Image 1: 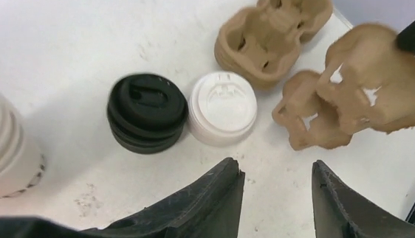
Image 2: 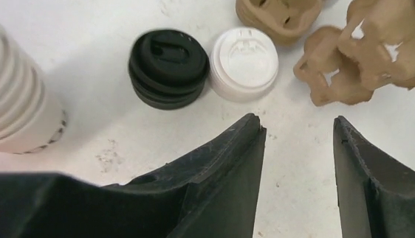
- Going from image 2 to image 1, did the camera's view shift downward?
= no
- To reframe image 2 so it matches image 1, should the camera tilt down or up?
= up
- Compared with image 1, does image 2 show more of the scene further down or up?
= down
